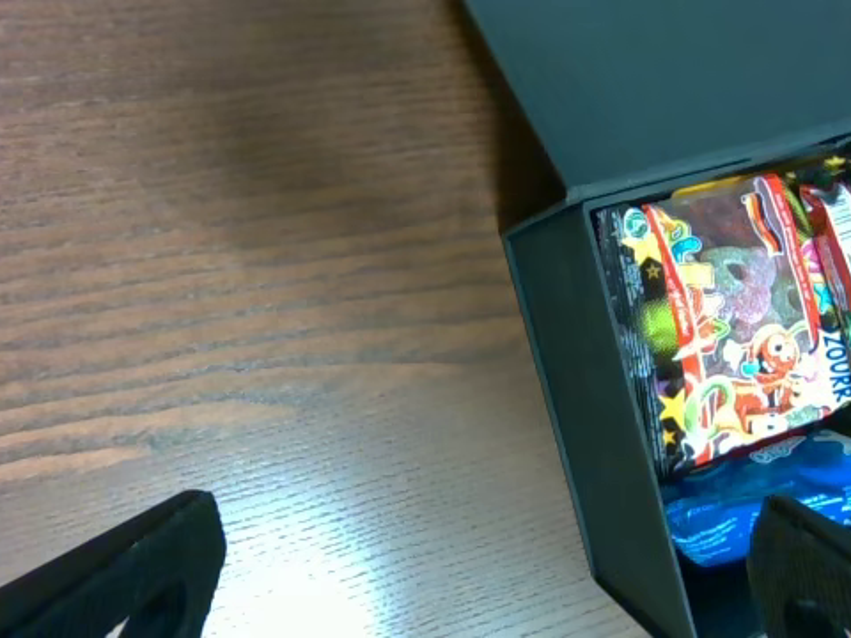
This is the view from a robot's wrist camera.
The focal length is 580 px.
(1) If the blue snack packet at (x=821, y=466) and the lid at (x=667, y=85) swapped places, which one would move rightward in the picture, the blue snack packet at (x=821, y=466) or the lid at (x=667, y=85)?
Solution: The lid.
(2) Which way should I push the blue snack packet at (x=821, y=466) to get it closer to the lid at (x=667, y=85): left or right, from the camera's view?
Solution: Left.
(3) If the robot must leave behind whichever item appears nearer the top of the photo, which of the blue snack packet at (x=821, y=466) or the lid at (x=667, y=85) does it take?
Solution: The blue snack packet.
